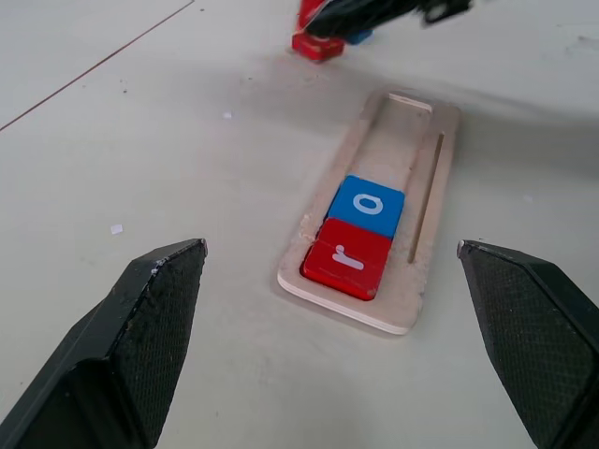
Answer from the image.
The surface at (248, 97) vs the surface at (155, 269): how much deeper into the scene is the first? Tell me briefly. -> 0.163 m more distance.
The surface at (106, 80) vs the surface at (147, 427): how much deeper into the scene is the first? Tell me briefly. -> 0.165 m more distance.
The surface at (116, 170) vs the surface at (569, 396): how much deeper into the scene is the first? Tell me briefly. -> 0.125 m more distance.
